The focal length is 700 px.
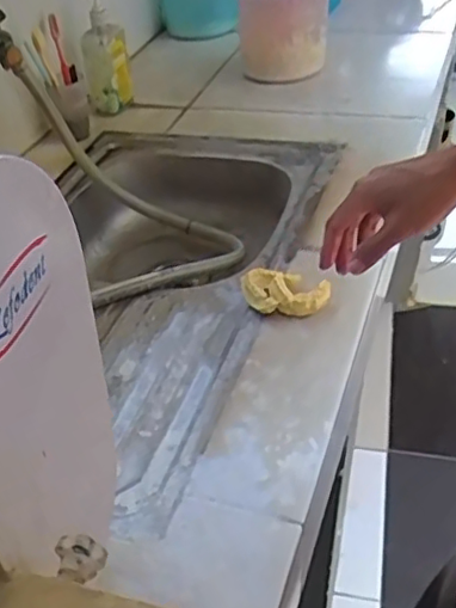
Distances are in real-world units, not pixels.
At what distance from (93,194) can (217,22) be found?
0.610 m

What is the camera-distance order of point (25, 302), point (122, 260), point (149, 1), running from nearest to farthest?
point (25, 302) → point (122, 260) → point (149, 1)

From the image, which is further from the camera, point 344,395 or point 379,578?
point 379,578

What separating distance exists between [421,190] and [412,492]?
1.158 meters

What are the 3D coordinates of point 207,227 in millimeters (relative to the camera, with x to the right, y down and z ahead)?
(-34, -118, 1123)

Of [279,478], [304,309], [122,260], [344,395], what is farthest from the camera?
[122,260]

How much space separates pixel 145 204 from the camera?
1.116 m

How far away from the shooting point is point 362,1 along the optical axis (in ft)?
6.252

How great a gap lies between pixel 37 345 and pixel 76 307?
4.9 cm

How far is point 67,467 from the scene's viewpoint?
0.399 m

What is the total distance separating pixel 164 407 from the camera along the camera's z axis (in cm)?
68.7

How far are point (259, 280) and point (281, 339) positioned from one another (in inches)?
3.43

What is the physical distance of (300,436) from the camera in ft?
2.106

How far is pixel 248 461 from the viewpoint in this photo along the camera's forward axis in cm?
62.1

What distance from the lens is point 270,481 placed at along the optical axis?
601 millimetres

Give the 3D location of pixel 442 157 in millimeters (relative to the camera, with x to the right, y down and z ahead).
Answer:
(167, -113, 586)

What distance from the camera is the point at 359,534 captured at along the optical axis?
4.965 feet

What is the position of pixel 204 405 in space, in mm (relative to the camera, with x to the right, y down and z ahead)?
(-23, 100, 680)

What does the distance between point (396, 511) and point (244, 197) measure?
2.741 feet

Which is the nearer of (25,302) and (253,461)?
(25,302)

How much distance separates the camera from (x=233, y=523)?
0.567 metres

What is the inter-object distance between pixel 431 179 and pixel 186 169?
0.615 metres

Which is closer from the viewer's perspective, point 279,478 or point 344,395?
point 279,478
